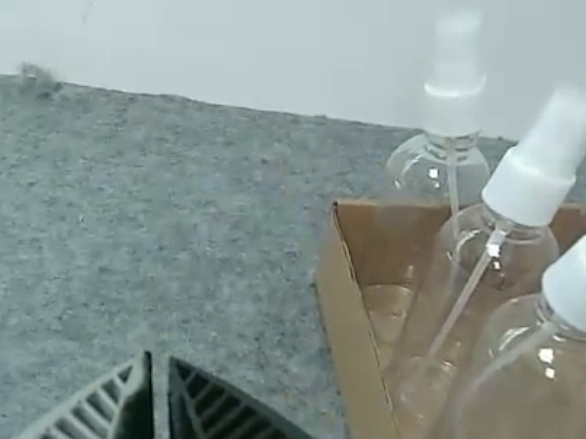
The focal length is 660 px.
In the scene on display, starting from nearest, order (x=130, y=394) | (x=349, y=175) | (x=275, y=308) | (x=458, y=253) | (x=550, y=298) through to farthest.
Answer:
(x=130, y=394) → (x=550, y=298) → (x=458, y=253) → (x=275, y=308) → (x=349, y=175)

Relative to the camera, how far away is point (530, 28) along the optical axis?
44.2cm

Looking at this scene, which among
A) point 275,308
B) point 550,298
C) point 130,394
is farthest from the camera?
point 275,308

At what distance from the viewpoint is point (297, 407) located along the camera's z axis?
0.270m

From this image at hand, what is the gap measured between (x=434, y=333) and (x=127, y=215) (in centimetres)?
18.0

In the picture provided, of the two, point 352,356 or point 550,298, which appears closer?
point 550,298

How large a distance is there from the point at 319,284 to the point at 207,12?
0.219 meters

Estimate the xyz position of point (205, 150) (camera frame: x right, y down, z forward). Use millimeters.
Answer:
(-57, -45, 426)

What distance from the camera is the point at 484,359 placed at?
0.202 meters

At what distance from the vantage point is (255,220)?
37.3cm

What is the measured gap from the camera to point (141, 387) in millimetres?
114

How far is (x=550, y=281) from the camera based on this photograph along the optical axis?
0.179m

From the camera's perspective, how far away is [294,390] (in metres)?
0.278

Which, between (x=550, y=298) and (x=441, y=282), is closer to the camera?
(x=550, y=298)

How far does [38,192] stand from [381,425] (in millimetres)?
240

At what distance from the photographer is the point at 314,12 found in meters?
0.440

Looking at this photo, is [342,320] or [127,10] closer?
[342,320]

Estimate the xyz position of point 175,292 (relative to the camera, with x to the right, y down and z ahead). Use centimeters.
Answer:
(-5.7, 3.6, 31.6)

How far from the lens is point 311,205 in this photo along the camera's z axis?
39.1cm

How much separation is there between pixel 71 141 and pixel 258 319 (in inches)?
7.49

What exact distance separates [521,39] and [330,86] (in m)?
0.123

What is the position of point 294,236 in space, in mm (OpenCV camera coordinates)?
(1, 9, 365)

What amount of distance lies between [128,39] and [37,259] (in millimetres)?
198
